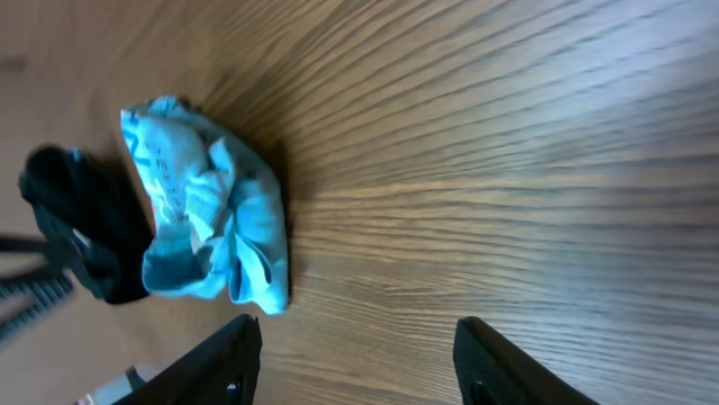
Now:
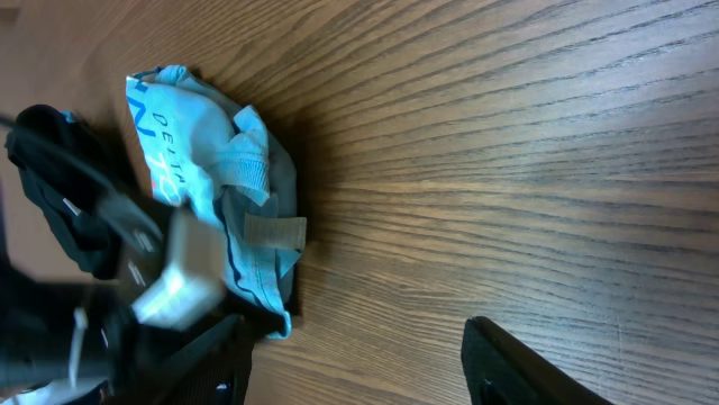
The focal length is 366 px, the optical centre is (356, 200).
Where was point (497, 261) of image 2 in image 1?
[464, 253]
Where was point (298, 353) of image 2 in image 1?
[299, 361]
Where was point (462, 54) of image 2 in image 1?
[411, 64]
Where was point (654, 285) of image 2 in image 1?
[602, 262]
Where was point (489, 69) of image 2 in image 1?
[435, 75]
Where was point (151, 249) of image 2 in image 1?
moved
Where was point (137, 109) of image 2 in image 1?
[131, 141]
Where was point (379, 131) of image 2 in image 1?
[348, 141]
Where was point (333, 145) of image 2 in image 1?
[309, 158]
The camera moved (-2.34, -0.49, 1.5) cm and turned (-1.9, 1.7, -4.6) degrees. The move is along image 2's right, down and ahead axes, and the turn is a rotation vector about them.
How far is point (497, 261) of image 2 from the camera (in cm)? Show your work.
In image 1: (464, 253)
Lens distortion: small
Corrected for the turn = (464, 253) rotated by (1.9, -1.7, 4.6) degrees = (448, 248)
Parallax in x = 448 - 497 = -49 px
Pixels from centre = 448 - 356 = 92 px
Depth = (focal length × move right - pixels from centre × move ahead) / parallax = (366 × (-2.34) - 92 × 1.5) / (-49) = (-856.44 - 138) / (-49) = -994.44 / (-49) = 20.3 cm
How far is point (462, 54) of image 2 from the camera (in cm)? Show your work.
In image 1: (411, 64)
Lens distortion: small
Corrected for the turn = (411, 64) rotated by (1.9, -1.7, 4.6) degrees = (412, 55)
Parallax in x = 412 - 462 = -50 px
Pixels from centre = 412 - 356 = 56 px
Depth = (focal length × move right - pixels from centre × move ahead) / parallax = (366 × (-2.34) - 56 × 1.5) / (-50) = (-856.44 - 84) / (-50) = -940.44 / (-50) = 18.8 cm
